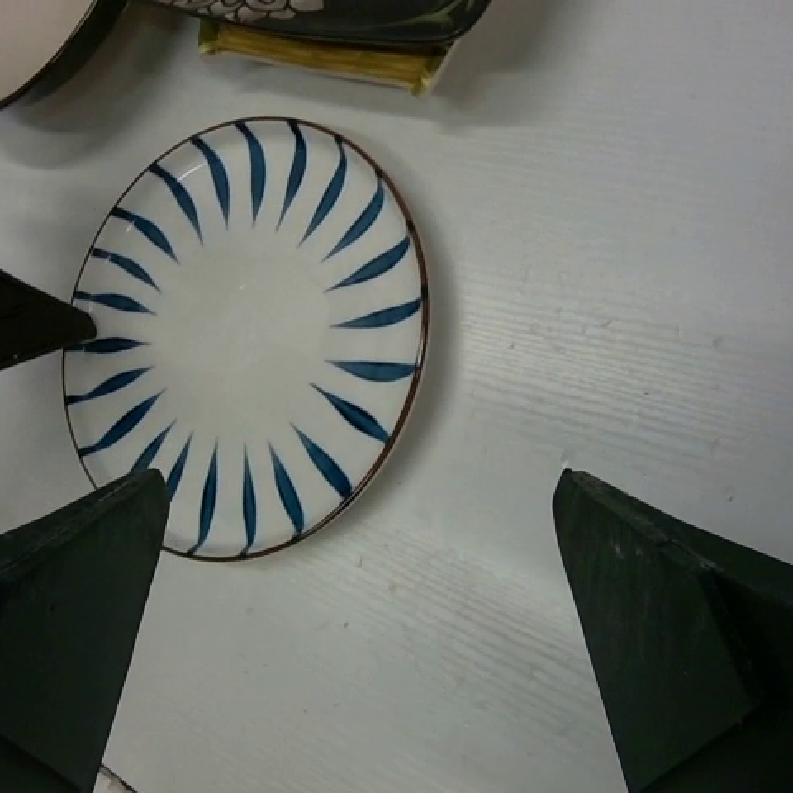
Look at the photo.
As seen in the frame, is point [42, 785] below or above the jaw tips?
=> below
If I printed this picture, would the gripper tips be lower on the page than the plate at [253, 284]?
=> yes
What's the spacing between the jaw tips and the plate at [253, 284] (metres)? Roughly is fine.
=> 0.18
